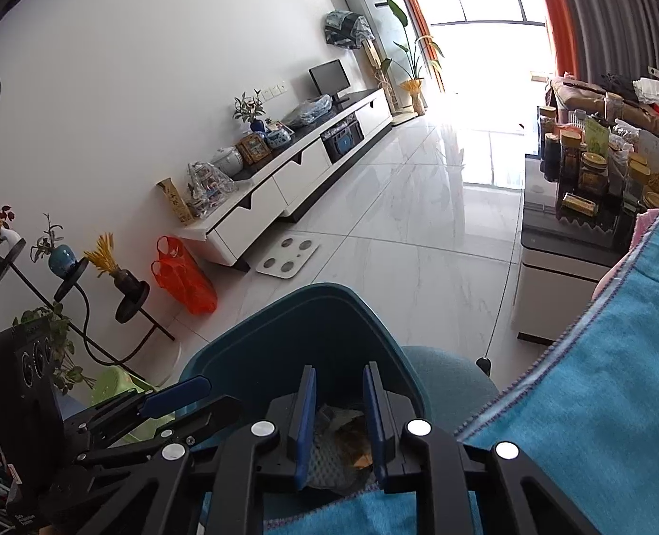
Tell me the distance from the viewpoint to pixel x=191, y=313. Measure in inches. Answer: 58.7
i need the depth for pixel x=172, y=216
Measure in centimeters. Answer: 145.7
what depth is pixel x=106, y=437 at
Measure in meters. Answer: 0.126
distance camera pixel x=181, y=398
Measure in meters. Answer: 0.174
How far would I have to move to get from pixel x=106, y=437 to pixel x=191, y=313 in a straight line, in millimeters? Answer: 1507
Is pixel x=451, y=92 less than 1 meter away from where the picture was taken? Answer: No
